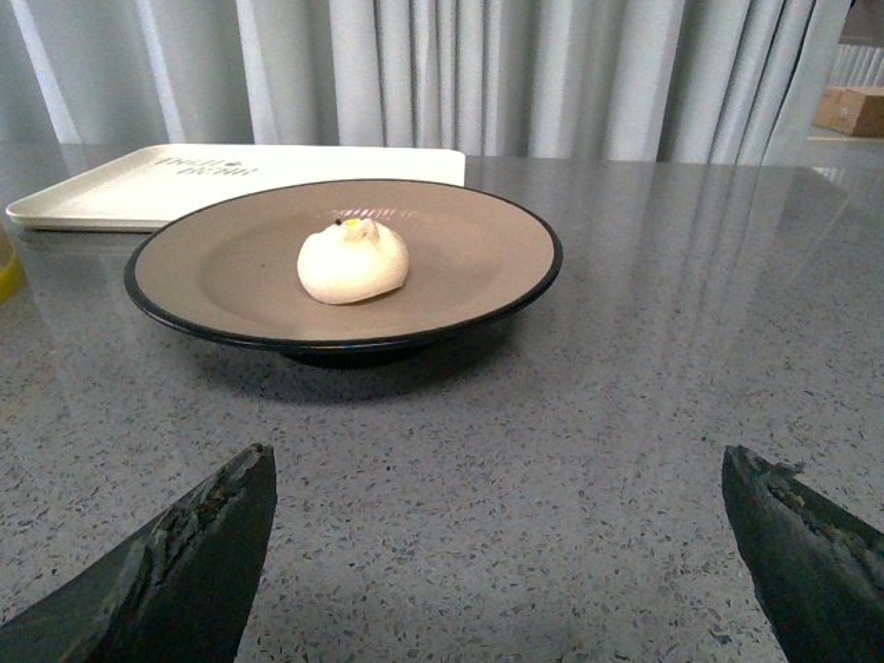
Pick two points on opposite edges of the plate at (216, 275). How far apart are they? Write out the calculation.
Actual size ≈ 21.2 cm
Edge pixels: (131, 297), (557, 239)
Apparent size = √((557 − 131)² + (297 − 239)²) = 430 px
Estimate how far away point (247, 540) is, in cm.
8.9
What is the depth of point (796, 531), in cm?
8.0
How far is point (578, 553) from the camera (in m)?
0.184
